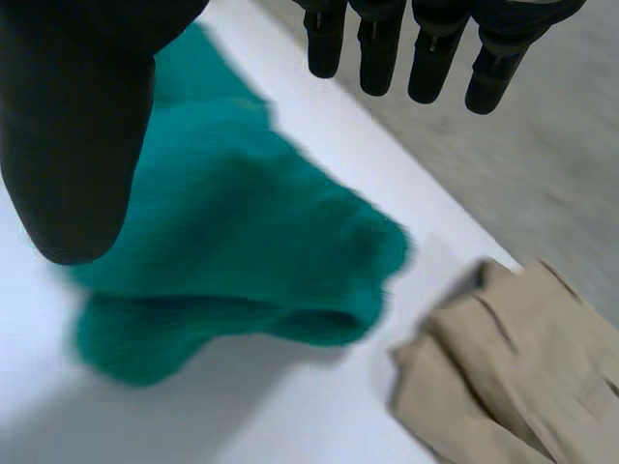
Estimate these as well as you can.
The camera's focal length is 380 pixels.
What depth would a depth sensor at the camera report for the tan cloth at x=513, y=377?
Answer: ~280mm
I need to know if the surface at x=394, y=355 is closer than 200mm to the camera. Return a boolean.
Answer: false
Give the depth of the surface at x=554, y=291 relative to the camera.
Answer: ~368mm
How far is the surface at x=604, y=322 from me, looking through this camera?
Answer: ~380mm
